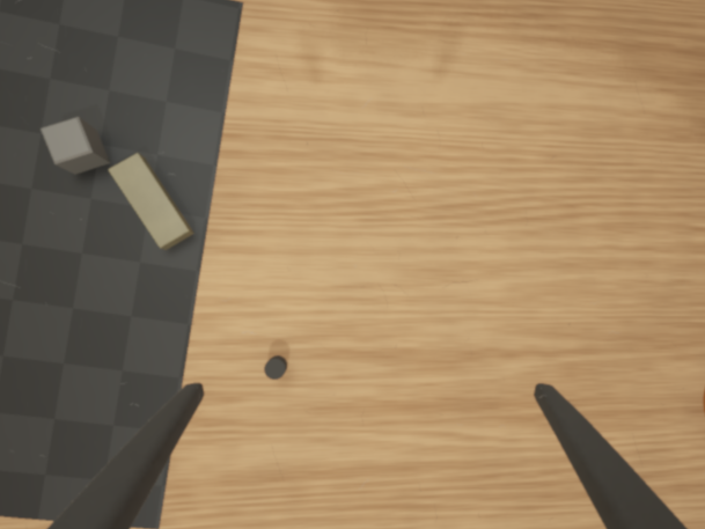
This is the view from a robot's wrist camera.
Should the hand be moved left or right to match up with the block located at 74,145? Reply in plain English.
Hmm, left.
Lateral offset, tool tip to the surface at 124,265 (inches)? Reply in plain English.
For the surface at 124,265: 8.0 inches to the left.
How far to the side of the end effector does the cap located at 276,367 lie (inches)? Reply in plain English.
Roughly 3.0 inches to the left.
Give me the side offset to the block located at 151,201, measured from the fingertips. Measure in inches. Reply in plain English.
My estimate is 6.9 inches to the left.
